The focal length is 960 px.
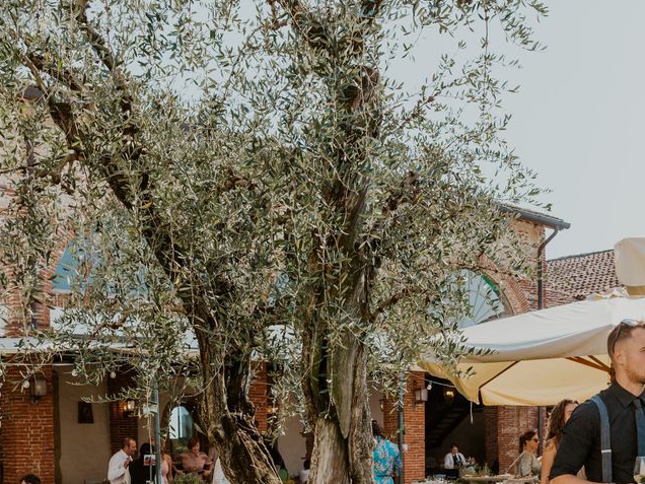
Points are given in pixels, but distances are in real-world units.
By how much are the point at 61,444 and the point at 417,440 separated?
7904 mm

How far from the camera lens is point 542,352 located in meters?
6.13

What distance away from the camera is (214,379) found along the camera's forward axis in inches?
186

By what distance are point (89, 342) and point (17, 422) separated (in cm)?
1103

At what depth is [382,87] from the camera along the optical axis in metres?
4.79

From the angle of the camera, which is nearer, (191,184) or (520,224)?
(191,184)

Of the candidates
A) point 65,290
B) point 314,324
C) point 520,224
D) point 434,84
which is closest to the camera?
point 314,324

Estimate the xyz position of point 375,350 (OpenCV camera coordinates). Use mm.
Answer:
(306, 624, 5489)

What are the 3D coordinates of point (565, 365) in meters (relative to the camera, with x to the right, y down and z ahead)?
(2.23, 1.13, 8.76)

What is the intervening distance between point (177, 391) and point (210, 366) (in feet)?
1.44

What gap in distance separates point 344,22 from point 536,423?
21.3 meters

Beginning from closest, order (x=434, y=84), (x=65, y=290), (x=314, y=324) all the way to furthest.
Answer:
(x=314, y=324) < (x=434, y=84) < (x=65, y=290)

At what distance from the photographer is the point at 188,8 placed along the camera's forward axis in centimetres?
506

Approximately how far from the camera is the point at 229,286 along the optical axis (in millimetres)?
4746

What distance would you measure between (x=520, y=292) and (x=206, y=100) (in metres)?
20.0

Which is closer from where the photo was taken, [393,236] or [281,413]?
[393,236]

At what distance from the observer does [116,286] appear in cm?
530

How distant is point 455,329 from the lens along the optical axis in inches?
205

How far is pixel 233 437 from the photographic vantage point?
4.93m

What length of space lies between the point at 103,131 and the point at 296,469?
17.4 meters

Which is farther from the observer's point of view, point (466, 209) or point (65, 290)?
point (65, 290)

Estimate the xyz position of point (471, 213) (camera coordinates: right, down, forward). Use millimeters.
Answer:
(838, -160, 5388)

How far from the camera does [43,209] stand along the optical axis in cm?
518
